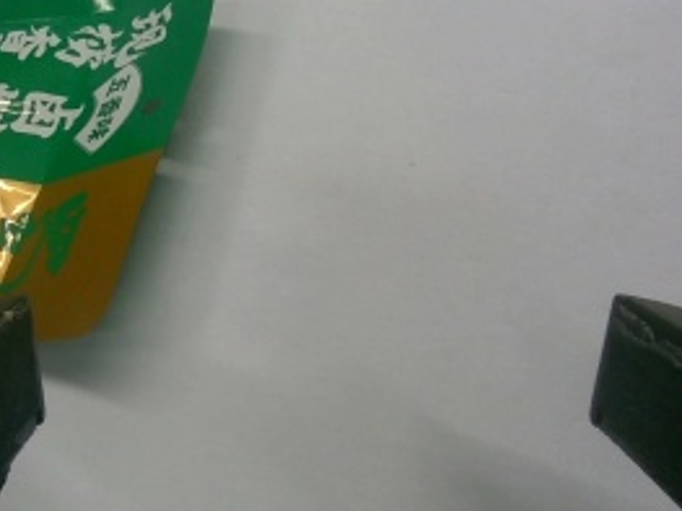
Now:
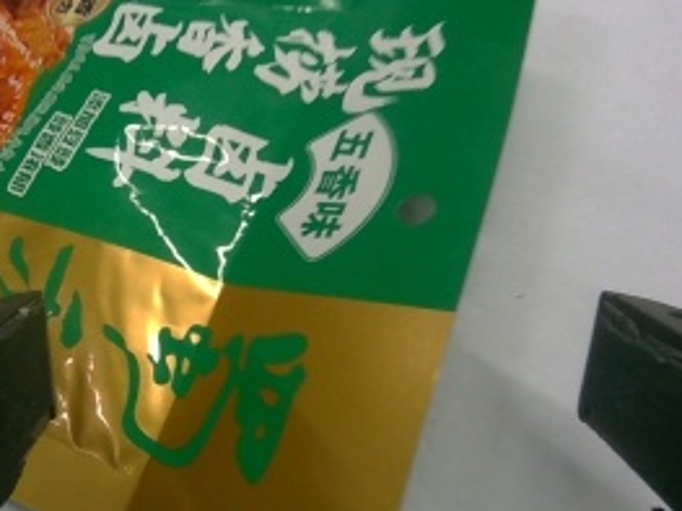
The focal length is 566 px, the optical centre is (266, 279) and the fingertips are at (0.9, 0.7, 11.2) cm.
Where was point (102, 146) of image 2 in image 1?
out of view
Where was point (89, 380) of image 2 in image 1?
out of view
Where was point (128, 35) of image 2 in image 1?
out of view
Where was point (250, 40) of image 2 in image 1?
[51, 36]
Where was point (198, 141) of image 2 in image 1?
[18, 103]
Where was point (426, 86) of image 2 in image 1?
[161, 41]
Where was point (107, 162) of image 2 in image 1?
out of view
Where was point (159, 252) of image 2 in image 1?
out of view
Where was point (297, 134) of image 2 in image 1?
[86, 88]
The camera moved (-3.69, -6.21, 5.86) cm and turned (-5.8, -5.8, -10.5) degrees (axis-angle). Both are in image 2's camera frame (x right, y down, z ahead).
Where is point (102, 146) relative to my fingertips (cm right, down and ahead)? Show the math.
In image 1: out of view, so can't triangulate
Depth by eye ≈ 14.6 cm
Right of the camera = (x - centre x) × depth / focal length = (102 - 266) × 14.6 / 566 = -4.2 cm
Down from the camera = (y - centre y) × depth / focal length = (146 - 279) × 14.6 / 566 = -3.4 cm
From the fingertips = (right, down, depth) - fingertips = (-4.2, -3.4, 14.6) - (0.9, 0.7, 11.2) = (-5.1, -4.1, 3.4) cm
Would the fingertips close on that exact spot? no
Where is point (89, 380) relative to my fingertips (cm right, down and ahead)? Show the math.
In image 1: out of view, so can't triangulate
Depth by eye ≈ 12.3 cm
Right of the camera = (x - centre x) × depth / focal length = (89 - 266) × 12.3 / 566 = -3.8 cm
Down from the camera = (y - centre y) × depth / focal length = (380 - 279) × 12.3 / 566 = 2.2 cm
From the fingertips = (right, down, depth) - fingertips = (-3.8, 2.2, 12.3) - (0.9, 0.7, 11.2) = (-4.7, 1.5, 1.1) cm
Would the fingertips close on that exact spot? no
